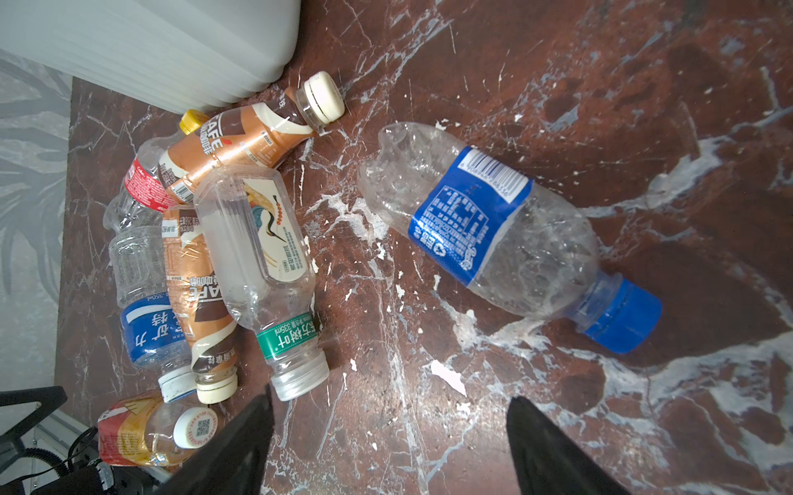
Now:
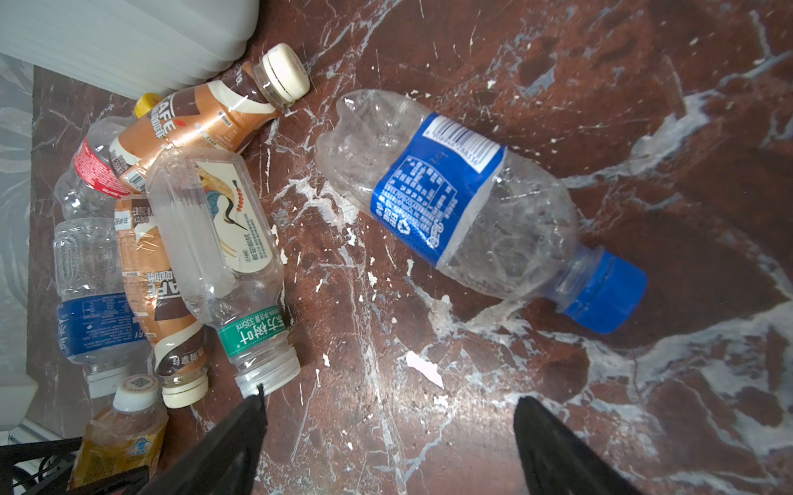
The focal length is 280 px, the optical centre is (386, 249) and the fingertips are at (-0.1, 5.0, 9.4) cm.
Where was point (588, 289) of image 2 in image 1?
[607, 313]
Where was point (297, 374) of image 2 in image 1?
[327, 377]
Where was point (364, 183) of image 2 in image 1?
[404, 208]
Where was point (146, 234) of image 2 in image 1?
[191, 241]
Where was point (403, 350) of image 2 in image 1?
[428, 358]
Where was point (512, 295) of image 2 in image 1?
[535, 314]
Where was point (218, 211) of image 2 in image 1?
[262, 224]
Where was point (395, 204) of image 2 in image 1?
[433, 229]
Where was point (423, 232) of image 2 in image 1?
[458, 255]
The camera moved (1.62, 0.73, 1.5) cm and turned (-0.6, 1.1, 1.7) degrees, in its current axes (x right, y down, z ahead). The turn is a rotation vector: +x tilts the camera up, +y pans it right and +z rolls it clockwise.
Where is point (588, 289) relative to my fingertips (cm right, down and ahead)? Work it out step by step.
Same point in image 1: (607, 313)
Lens distortion: small, but non-square pixels can throw off triangulation
Depth by eye ≈ 10.9 cm
Right of the camera ≈ 7.9 cm
Down from the camera ≈ 1.4 cm
Offset = (right, down, depth) − fingertips = (7.9, 1.4, 10.9) − (-0.1, 5.0, 9.4) = (8.0, -3.6, 1.5) cm
Would the fingertips close on that exact spot? no
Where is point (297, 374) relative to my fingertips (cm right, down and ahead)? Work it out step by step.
Same point in image 1: (327, 377)
Lens distortion: small
Without the rotation = (327, 377) rotated by (0.6, -1.1, -1.7) degrees = (325, 376)
Shift in x = 325 − 297 = 28 px
Pixels from centre = 325 − 386 = -61 px
Depth = (focal length × move right − pixels from centre × move ahead) ÷ shift = (280 × 1.62 − (-61) × 1.5) ÷ 28 = (453.6 − (-91.5)) ÷ 28 = 545.1 ÷ 28 = 19.5 cm
Right of the camera ≈ -6.2 cm
Down from the camera ≈ 8.1 cm
Offset = (right, down, depth) − fingertips = (-6.2, 8.1, 19.5) − (-0.1, 5.0, 9.4) = (-6.1, 3.1, 10.1) cm
Would the fingertips close on that exact spot? no
